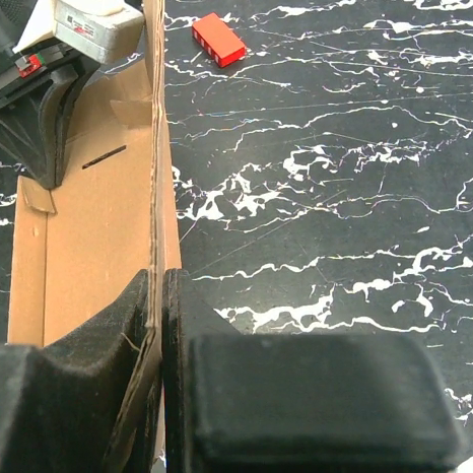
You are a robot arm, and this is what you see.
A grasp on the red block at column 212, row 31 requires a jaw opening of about 3.3cm.
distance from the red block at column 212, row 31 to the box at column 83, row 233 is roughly 24.7cm
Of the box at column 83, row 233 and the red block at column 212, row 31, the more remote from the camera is the red block.
